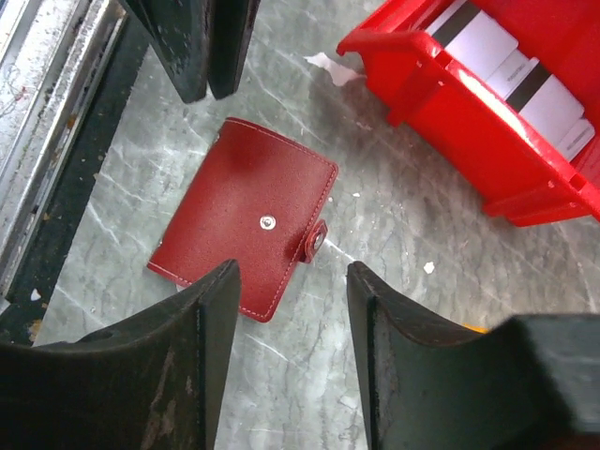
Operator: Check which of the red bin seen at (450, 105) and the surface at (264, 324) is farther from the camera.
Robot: surface at (264, 324)
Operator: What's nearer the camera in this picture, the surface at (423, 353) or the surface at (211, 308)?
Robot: surface at (423, 353)
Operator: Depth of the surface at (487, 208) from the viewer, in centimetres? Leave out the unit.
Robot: 24
